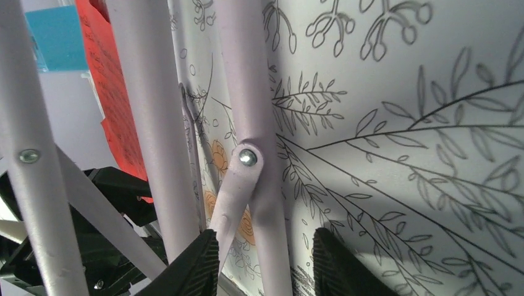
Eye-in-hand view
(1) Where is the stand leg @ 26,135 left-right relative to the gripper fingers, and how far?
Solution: For the stand leg @ 26,135: 8.6 centimeters to the left.
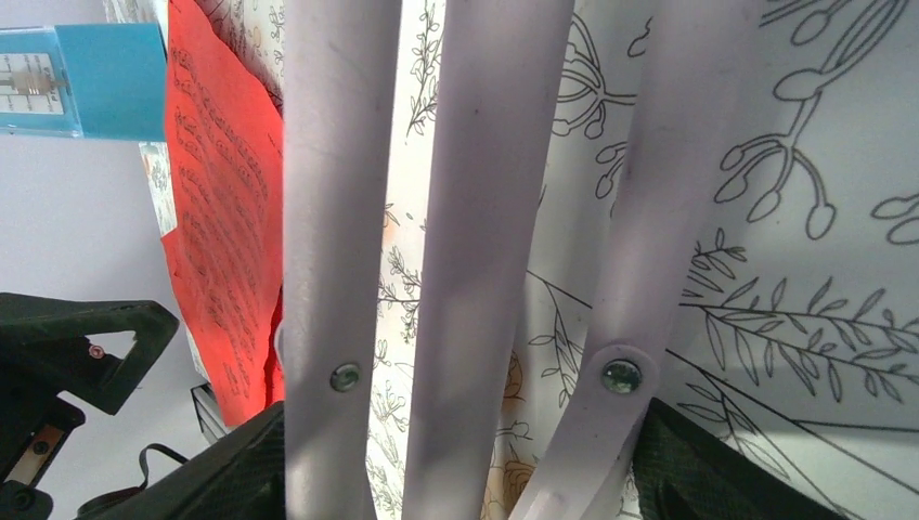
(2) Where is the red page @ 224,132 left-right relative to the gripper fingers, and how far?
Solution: For the red page @ 224,132: 14.0 centimeters to the left.
